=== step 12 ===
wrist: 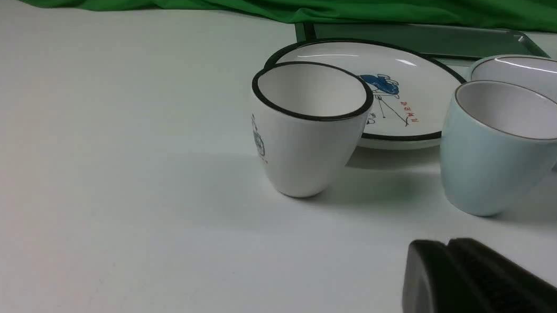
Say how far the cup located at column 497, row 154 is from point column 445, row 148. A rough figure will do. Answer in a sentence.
The estimated distance from point column 445, row 148 to the cup located at column 497, row 154 is 4 centimeters.
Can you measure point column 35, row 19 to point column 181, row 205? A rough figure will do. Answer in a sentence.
Point column 35, row 19 and point column 181, row 205 are 36 centimeters apart.
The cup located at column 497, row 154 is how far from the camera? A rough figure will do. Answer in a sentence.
The distance between the lens and the cup located at column 497, row 154 is 29 centimeters.
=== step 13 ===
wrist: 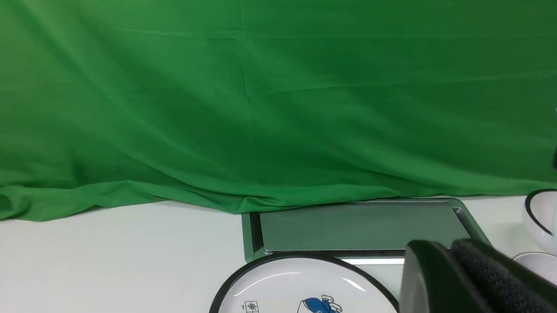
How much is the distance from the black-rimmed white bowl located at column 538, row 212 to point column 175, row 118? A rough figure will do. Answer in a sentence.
Measured point to point, the black-rimmed white bowl located at column 538, row 212 and point column 175, row 118 are 45 centimeters apart.
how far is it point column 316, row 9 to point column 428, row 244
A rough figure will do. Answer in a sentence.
The distance from point column 316, row 9 to point column 428, row 244 is 44 centimeters.
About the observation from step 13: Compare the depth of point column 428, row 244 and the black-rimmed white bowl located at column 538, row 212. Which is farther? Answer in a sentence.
Between point column 428, row 244 and the black-rimmed white bowl located at column 538, row 212, the greater distance from the camera belongs to the black-rimmed white bowl located at column 538, row 212.
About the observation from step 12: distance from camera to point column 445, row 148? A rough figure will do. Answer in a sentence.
Point column 445, row 148 has a depth from the camera of 32 centimeters.
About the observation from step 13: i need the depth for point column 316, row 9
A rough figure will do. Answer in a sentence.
Relative to the camera, point column 316, row 9 sits at a depth of 52 centimeters.
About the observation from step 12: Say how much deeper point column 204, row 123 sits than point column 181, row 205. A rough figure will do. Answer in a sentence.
Seen from the camera, point column 204, row 123 lies further off than point column 181, row 205 by about 8 centimeters.
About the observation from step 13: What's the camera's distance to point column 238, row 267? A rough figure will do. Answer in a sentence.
Relative to the camera, point column 238, row 267 sits at a depth of 53 centimeters.
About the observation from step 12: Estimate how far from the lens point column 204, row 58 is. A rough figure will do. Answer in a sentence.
The z-distance from the camera to point column 204, row 58 is 50 centimeters.
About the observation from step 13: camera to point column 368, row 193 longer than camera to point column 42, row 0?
yes
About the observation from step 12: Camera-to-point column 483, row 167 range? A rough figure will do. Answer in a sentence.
In camera coordinates, point column 483, row 167 has a depth of 30 centimeters.
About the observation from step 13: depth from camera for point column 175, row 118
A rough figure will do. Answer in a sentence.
The depth of point column 175, row 118 is 57 centimeters.
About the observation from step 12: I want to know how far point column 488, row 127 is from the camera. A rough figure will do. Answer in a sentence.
The distance from the camera to point column 488, row 127 is 29 centimeters.
